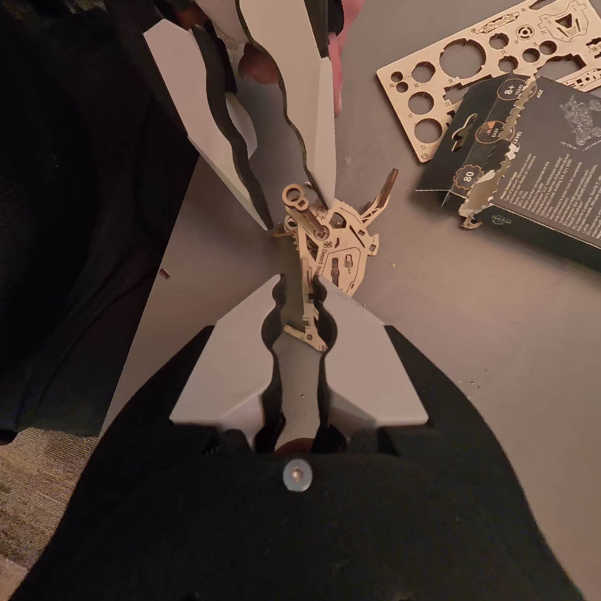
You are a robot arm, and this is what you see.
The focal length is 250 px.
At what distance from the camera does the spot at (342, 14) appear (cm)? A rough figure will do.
~13 centimeters.

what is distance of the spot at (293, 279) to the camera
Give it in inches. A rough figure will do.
~8 inches.

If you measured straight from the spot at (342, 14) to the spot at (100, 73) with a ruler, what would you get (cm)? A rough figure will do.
~24 centimeters.

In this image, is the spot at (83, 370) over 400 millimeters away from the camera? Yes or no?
No.

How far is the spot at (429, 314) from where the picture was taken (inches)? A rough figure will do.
~8 inches.

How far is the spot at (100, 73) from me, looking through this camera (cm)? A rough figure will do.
~23 centimeters.

